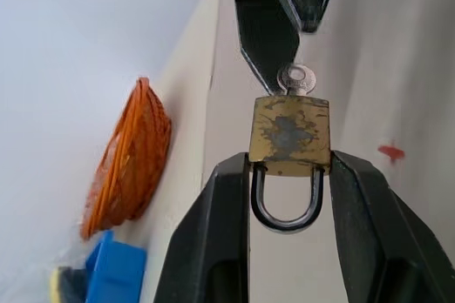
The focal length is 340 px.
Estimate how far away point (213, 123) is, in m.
0.361
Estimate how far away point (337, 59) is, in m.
0.202
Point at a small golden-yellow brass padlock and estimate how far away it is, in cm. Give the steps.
Position in the image: (289, 140)
Opposite edges: (289, 96), (289, 176)
Apparent size = 176 - 96 = 80 px
Physical size ≈ 2.4 cm
Distance from the camera = focal length × physical size / apparent size = 340 × 2.4 / 80 = 10.2 cm
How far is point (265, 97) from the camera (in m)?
0.102
